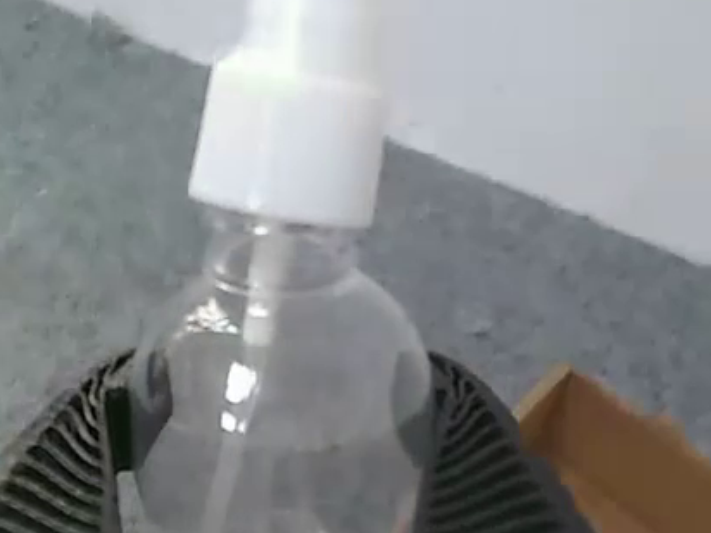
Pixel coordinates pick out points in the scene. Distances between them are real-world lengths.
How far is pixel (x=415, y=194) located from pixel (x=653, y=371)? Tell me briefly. Close to 7.2 inches.
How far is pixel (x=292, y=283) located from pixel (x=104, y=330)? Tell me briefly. Close to 12.1 inches.
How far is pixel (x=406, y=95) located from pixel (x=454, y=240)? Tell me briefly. Close to 5.3 inches.
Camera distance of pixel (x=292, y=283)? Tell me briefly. 4.3 inches.
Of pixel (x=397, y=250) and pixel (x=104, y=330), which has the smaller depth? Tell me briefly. Pixel (x=104, y=330), by the look of it.
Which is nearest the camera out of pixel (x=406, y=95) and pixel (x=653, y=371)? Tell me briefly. pixel (x=653, y=371)
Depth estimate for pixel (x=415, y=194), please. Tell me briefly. Depth: 20.7 inches.
